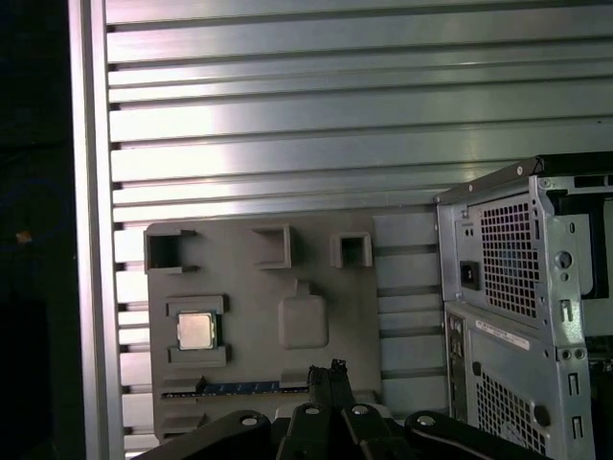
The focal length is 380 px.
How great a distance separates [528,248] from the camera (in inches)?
9.44

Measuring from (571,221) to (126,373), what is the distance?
15.18 inches

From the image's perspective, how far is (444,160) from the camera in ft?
1.225

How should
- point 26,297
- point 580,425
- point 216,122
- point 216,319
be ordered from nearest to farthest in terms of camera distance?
1. point 580,425
2. point 216,319
3. point 216,122
4. point 26,297

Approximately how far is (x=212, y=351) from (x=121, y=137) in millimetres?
228

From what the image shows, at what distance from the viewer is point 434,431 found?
0.098 meters

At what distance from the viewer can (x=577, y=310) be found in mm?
198

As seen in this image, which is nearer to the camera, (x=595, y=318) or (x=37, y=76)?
(x=595, y=318)

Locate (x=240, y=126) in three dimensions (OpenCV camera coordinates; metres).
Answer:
(-0.065, -0.107, 0.375)

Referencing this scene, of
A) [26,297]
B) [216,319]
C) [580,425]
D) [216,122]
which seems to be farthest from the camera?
[26,297]

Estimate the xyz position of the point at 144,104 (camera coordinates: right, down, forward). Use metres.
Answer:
(-0.163, -0.130, 0.377)

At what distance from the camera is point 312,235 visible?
36.6cm

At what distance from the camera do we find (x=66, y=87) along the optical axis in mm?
1213

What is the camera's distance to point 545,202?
0.201m

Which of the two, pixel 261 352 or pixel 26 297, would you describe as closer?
pixel 261 352

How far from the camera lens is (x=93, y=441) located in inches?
14.35

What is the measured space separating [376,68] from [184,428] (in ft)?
1.268

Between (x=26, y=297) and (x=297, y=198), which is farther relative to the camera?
(x=26, y=297)

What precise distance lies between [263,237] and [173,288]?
0.329 ft

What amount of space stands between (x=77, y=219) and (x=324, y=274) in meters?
0.250

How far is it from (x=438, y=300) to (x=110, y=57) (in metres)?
0.406

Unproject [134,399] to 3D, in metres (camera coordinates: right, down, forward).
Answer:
(-0.168, 0.161, 0.366)

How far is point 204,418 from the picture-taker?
0.351 metres
